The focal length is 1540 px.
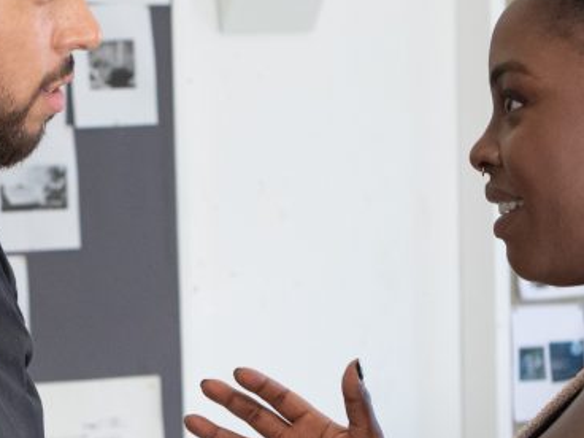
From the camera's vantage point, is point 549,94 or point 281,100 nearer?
point 549,94

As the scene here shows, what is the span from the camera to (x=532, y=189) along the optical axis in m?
1.37

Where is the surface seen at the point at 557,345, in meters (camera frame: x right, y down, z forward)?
(0.71, 0.34, 4.10)

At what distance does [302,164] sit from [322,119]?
129mm

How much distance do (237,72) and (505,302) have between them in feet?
3.01

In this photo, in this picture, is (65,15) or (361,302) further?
(361,302)

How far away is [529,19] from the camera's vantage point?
1399 mm

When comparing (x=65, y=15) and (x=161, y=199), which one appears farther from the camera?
(x=161, y=199)

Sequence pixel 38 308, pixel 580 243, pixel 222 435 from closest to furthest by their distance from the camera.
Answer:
pixel 580 243 → pixel 222 435 → pixel 38 308

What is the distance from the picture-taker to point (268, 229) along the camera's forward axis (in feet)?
13.0

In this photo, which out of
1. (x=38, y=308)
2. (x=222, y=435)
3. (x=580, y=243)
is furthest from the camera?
(x=38, y=308)

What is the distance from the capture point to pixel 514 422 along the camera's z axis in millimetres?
4080

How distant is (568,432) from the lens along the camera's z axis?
1.43 m

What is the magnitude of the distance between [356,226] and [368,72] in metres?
0.40

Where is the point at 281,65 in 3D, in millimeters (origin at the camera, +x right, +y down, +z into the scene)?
(-27, -392, 3960)

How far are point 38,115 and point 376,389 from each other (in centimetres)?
274

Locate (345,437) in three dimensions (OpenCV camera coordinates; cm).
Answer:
(6, 24, 168)

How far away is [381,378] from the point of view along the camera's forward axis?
408cm

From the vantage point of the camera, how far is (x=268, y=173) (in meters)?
3.96

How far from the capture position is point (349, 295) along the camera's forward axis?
4.03 metres

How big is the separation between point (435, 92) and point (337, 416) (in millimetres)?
893

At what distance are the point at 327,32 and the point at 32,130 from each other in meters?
2.65

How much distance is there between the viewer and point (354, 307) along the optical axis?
404 centimetres
